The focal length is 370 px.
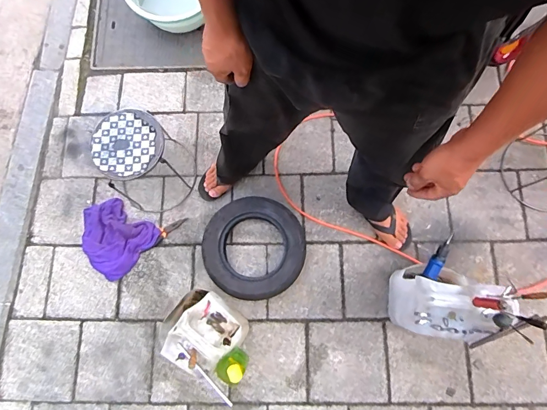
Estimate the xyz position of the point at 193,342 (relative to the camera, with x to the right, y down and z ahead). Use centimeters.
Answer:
(-18.9, 32.6, 86.4)

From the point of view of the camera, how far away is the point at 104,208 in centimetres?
127.2

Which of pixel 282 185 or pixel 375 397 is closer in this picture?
pixel 375 397

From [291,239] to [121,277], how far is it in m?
0.585

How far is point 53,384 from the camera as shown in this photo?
3.712 feet

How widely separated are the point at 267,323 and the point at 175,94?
920mm

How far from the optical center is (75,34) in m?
1.503

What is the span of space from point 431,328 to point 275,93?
0.680 meters

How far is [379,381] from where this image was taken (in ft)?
3.666

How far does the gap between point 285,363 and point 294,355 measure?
35 millimetres

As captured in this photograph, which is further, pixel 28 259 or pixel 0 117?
pixel 0 117

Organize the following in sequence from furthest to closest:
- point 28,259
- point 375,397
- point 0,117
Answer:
point 0,117 → point 28,259 → point 375,397

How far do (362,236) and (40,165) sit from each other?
1.181 m

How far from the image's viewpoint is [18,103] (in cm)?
143.0

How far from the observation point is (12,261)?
4.025ft

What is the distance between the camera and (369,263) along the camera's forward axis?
1210mm

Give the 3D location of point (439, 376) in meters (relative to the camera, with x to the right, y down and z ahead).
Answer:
(0.502, 0.519, 1.107)

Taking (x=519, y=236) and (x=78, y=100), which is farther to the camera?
(x=78, y=100)

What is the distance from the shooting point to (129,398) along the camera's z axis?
3.703ft

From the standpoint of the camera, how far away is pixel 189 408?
1113mm

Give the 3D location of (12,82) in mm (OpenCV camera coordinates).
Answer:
(-1041, -490, 1459)

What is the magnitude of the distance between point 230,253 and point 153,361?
413 millimetres

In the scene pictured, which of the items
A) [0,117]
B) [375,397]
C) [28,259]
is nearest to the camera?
[375,397]
